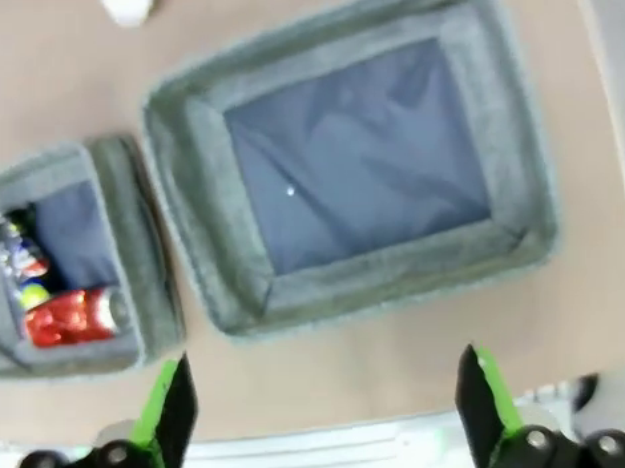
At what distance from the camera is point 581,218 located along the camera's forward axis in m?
0.393

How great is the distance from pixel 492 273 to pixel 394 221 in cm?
10.4

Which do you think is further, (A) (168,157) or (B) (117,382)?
(B) (117,382)

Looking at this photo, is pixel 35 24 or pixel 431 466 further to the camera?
pixel 431 466

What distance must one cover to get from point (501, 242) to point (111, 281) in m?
0.384

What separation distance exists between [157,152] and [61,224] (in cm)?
19.9

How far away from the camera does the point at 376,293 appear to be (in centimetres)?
39.9

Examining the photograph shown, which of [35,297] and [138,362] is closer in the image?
[138,362]

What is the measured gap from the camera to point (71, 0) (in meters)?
0.441

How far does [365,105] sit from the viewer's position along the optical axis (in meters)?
0.407

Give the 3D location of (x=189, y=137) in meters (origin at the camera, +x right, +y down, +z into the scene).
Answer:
(-0.108, -0.086, 0.418)

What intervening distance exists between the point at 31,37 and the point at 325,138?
35.8cm

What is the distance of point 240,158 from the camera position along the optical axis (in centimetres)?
43.4

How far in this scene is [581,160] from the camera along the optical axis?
15.13 inches

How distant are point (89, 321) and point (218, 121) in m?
0.232

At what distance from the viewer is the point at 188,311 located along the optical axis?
1.564 ft

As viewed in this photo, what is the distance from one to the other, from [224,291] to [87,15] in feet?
1.069

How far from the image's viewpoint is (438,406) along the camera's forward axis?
1.479 feet

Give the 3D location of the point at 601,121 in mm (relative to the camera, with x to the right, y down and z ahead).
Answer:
(258, -99, 374)

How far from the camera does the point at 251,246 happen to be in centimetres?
44.3

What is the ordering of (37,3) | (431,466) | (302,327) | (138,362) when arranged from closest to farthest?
1. (302,327)
2. (138,362)
3. (37,3)
4. (431,466)

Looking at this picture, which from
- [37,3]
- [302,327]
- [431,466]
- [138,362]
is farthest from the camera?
[431,466]

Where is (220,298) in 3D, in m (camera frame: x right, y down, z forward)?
(-0.075, 0.053, 0.394)
